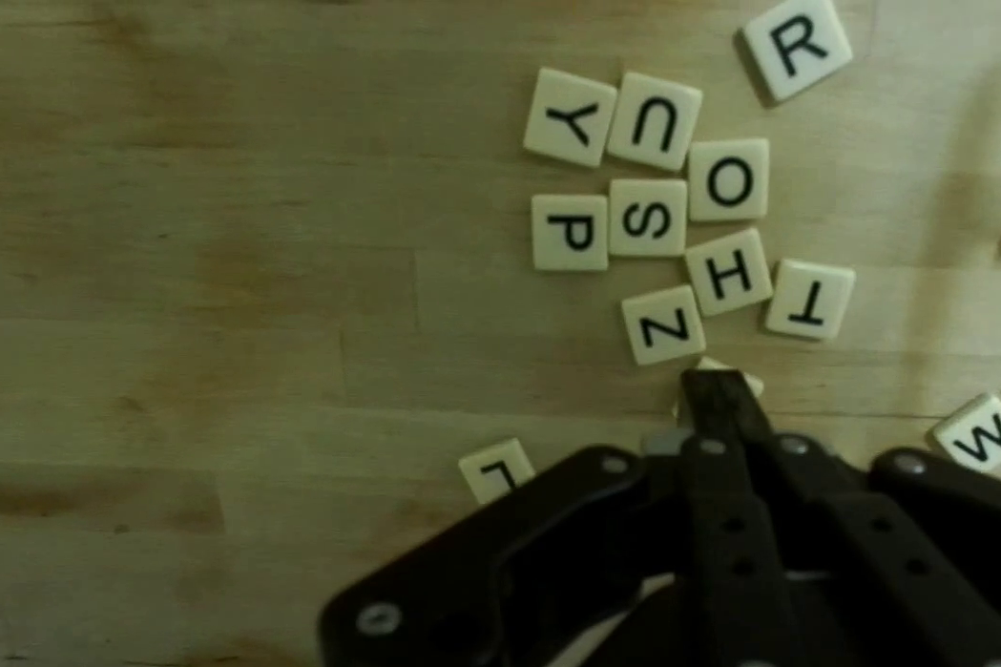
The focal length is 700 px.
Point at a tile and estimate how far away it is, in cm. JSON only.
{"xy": [658, 103], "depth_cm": 16.1}
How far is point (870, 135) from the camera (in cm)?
16.6
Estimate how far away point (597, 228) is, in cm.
17.2
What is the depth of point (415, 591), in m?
0.09
